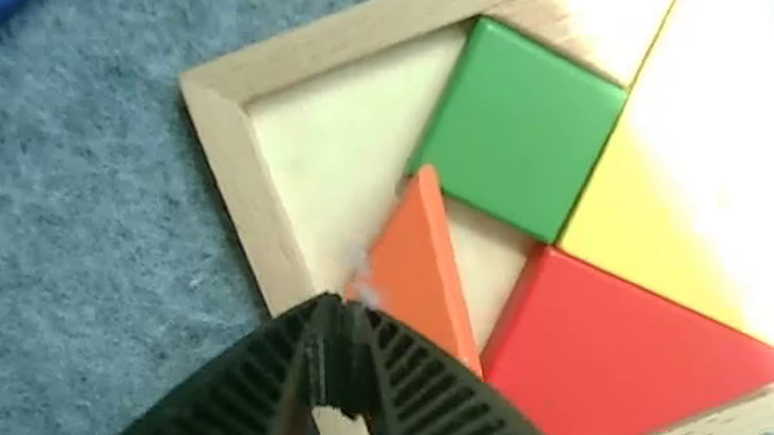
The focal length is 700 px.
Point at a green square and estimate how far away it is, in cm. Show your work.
Pixel: (518, 126)
Edges: (478, 211), (555, 51)
Span in pixels = √((555 − 478)² + (211 − 51)²) = 178 px
True span ≈ 3.7 cm
Distance = focal length × true span / span in pixels = 700 × 3.7 / 178 = 14.6 cm
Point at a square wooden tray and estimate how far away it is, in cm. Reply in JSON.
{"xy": [227, 165], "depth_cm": 14.6}
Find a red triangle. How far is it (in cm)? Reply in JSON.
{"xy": [619, 347], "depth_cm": 15.4}
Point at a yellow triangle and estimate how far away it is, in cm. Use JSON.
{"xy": [642, 218], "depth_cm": 15.1}
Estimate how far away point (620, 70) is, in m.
0.147
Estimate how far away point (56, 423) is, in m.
0.156
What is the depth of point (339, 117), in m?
0.150
